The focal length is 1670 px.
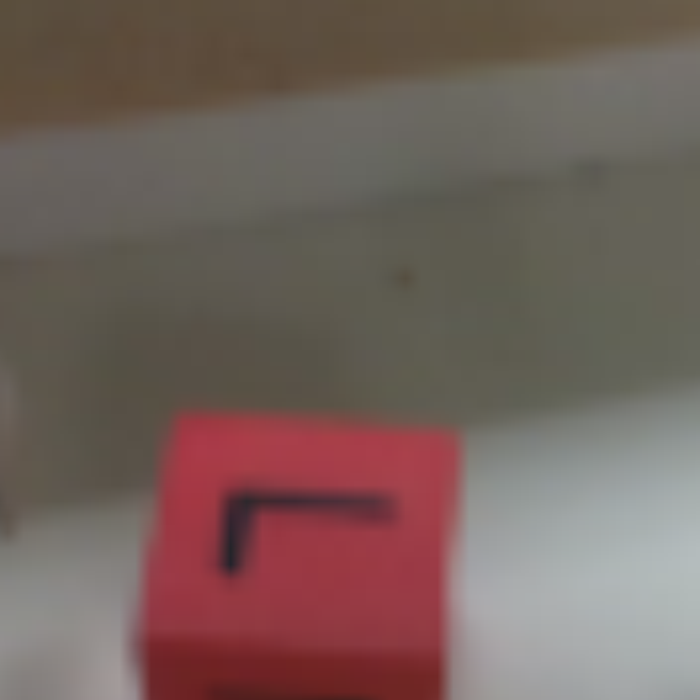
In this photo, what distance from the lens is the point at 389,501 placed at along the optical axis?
193 mm

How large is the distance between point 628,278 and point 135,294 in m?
0.078

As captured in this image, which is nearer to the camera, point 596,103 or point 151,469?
point 151,469

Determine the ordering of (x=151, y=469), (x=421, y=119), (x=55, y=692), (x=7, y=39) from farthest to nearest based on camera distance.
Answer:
1. (x=421, y=119)
2. (x=151, y=469)
3. (x=55, y=692)
4. (x=7, y=39)

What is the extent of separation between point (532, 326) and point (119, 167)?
0.067 m

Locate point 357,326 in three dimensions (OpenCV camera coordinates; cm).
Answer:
(0.1, -0.4, 25.8)

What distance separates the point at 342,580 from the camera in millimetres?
185

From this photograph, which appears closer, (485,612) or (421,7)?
(421,7)

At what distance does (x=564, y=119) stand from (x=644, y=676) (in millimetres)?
99

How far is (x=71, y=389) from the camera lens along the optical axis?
0.810ft

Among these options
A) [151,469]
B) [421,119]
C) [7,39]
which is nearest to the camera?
[7,39]

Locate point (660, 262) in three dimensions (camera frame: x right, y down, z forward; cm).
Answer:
(5.0, -1.4, 26.9)

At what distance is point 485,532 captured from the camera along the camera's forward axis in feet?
0.760

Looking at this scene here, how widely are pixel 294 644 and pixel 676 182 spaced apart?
0.436 feet

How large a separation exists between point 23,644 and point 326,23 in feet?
0.296

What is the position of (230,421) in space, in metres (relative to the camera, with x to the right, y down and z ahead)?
(-0.014, 0.009, 0.200)

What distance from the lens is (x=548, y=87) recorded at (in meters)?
0.268

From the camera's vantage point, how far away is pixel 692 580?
0.745 ft

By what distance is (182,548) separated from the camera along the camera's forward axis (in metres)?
0.188

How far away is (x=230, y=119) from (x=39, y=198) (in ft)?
0.102

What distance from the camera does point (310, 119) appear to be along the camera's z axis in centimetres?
26.0

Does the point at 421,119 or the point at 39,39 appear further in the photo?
the point at 421,119

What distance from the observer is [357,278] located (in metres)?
0.265
